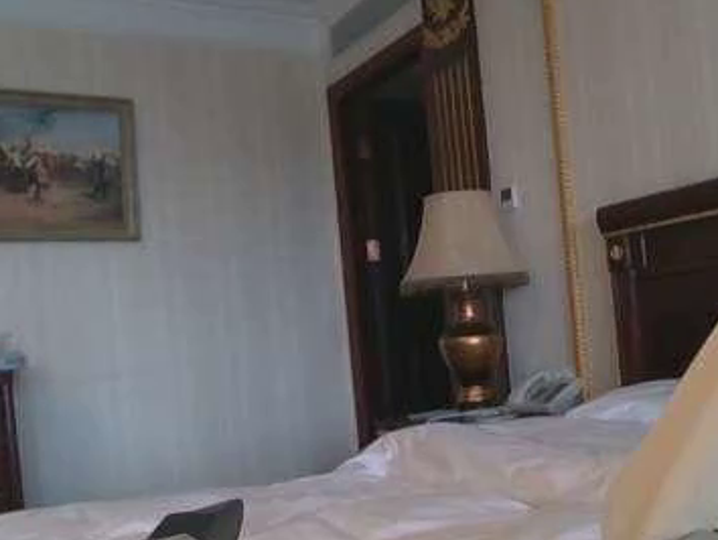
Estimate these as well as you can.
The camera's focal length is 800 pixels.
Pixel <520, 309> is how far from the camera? 2.79m
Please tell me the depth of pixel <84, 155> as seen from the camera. 3.41m
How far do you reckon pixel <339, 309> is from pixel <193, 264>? 0.75m
